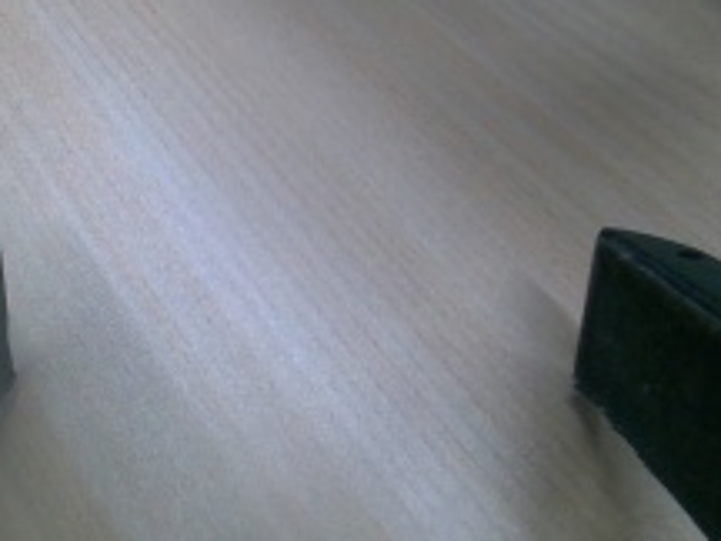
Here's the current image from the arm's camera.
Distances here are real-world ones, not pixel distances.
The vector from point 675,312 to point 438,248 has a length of 0.042m.
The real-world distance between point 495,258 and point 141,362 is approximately 0.055m.
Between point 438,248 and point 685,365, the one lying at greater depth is point 438,248.
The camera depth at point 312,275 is 0.110m.
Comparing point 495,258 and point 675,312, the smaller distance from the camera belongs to point 675,312.
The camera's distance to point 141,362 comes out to 0.100m.
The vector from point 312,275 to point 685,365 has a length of 0.051m.
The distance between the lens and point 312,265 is 0.111m.
